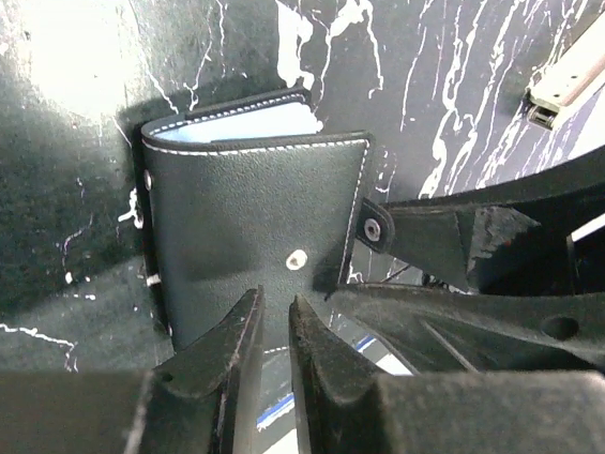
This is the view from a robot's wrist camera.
How far away from the fingertips is the wallet at (258, 193)? Round it.
~4 cm

